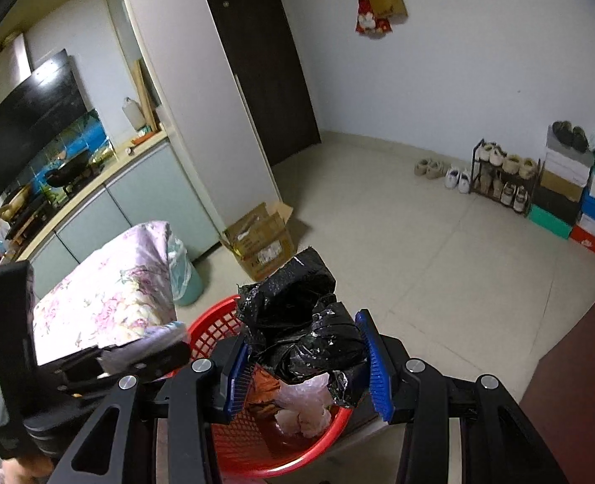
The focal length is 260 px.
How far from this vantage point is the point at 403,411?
0.057 metres

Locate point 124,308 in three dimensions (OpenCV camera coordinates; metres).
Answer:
(-0.261, 0.096, 0.315)

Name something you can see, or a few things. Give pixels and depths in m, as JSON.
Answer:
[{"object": "crumpled black bag", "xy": [295, 315], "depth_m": 0.104}]

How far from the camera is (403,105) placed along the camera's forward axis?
1538mm

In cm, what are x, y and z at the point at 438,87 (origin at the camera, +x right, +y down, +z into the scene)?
(87.3, -99.5, 123.2)

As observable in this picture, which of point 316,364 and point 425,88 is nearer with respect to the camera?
point 316,364

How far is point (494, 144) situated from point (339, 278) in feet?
3.969

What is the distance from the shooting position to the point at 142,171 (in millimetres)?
1057

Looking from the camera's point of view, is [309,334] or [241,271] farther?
[241,271]

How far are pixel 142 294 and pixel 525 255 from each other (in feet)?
4.696

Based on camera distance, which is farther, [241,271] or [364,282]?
[241,271]

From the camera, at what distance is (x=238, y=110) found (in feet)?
3.223

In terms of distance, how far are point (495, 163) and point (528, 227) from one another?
395mm

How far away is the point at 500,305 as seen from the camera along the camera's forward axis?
2.531 ft

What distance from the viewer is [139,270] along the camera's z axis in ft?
1.288

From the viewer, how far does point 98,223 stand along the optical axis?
0.991 meters

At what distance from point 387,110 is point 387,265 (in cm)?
126.9

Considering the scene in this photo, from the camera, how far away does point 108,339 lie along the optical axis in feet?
0.901
